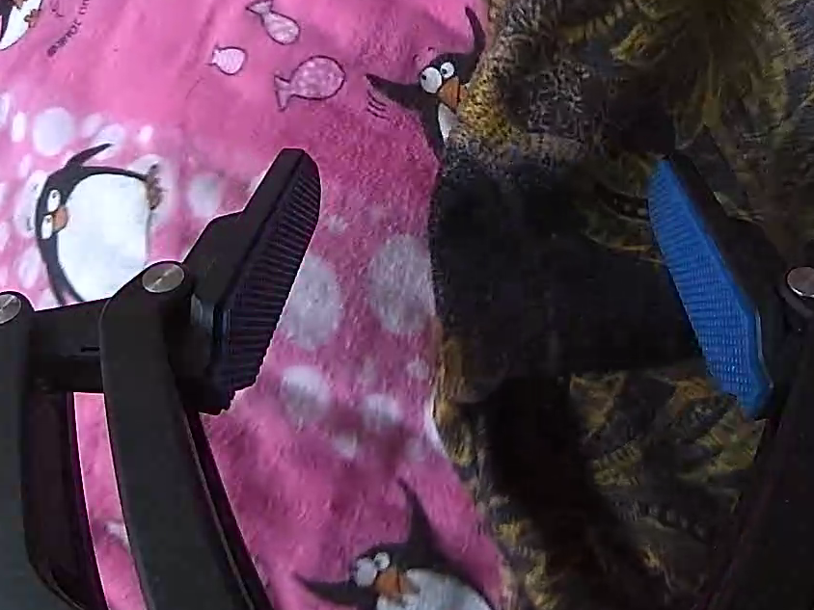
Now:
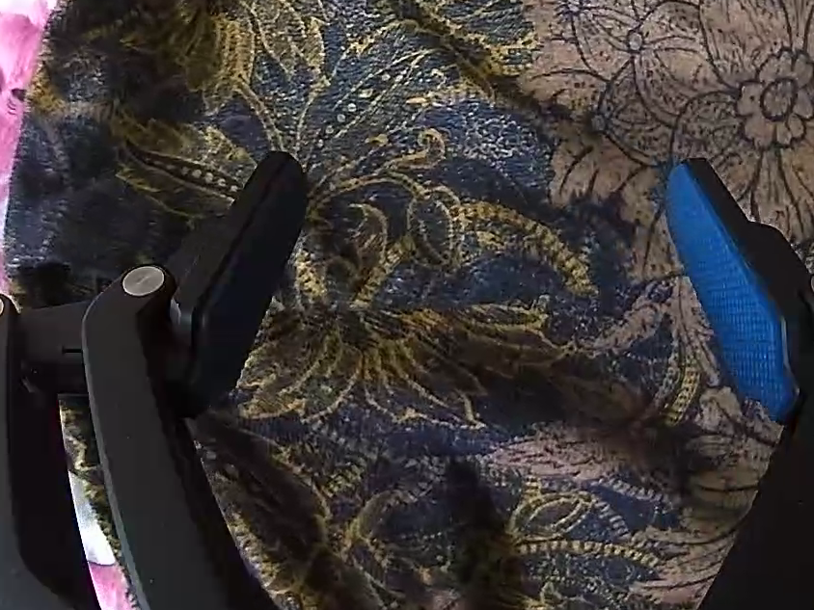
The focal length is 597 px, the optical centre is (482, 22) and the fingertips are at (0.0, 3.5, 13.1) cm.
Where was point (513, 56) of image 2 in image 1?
out of view
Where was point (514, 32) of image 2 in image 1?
out of view
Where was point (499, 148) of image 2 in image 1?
out of view
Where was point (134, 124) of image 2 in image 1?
[606, 159]
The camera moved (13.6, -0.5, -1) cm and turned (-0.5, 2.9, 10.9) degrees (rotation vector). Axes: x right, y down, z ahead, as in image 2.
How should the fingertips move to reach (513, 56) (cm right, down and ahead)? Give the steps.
Same point in image 1: out of view, so can't triangulate
Depth ≈ 17.5 cm
Right of the camera = (x - centre x) * depth / focal length = (513 - 482) * 17.5 / 597 = 0.9 cm
Down from the camera = (y - centre y) * depth / focal length = (56 - 22) * 17.5 / 597 = 1.0 cm
Offset = (right, down, depth) - fingertips = (0.9, 1.0, 17.5) - (0.0, 3.5, 13.1) = (0.9, -2.5, 4.4) cm
Between the fingers? no
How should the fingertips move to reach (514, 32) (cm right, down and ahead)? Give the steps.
Same point in image 1: out of view, so can't triangulate
Depth ≈ 17.6 cm
Right of the camera = (x - centre x) * depth / focal length = (514 - 482) * 17.6 / 597 = 0.9 cm
Down from the camera = (y - centre y) * depth / focal length = (32 - 22) * 17.6 / 597 = 0.3 cm
Offset = (right, down, depth) - fingertips = (0.9, 0.3, 17.6) - (0.0, 3.5, 13.1) = (0.9, -3.2, 4.5) cm
Between the fingers? no
